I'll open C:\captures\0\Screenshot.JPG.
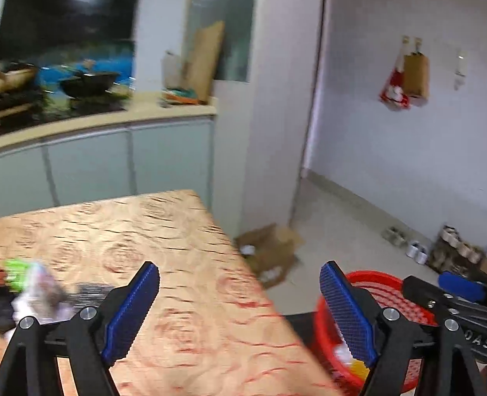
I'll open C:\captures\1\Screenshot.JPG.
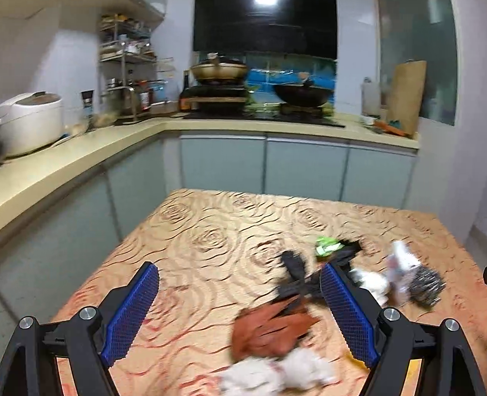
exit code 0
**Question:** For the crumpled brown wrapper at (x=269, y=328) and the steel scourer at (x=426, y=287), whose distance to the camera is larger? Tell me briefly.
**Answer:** The steel scourer is further away.

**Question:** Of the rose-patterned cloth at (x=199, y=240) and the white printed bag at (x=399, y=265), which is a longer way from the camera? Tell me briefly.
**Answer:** The rose-patterned cloth.

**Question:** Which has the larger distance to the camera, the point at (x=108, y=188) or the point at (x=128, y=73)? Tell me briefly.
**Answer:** The point at (x=128, y=73) is farther.

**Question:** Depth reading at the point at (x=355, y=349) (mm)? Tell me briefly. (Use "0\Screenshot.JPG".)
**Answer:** Its depth is about 68 millimetres.

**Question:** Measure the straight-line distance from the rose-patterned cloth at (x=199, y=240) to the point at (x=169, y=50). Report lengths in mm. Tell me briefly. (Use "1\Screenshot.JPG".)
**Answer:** Close to 1398 millimetres.

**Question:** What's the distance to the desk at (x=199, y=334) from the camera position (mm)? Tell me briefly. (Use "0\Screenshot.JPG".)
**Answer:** Close to 218 millimetres.

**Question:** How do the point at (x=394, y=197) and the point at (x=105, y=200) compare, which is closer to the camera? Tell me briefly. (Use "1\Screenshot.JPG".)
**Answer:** The point at (x=105, y=200) is closer to the camera.

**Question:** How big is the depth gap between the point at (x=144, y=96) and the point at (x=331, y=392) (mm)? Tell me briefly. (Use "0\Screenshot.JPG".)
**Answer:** By about 1101 millimetres.

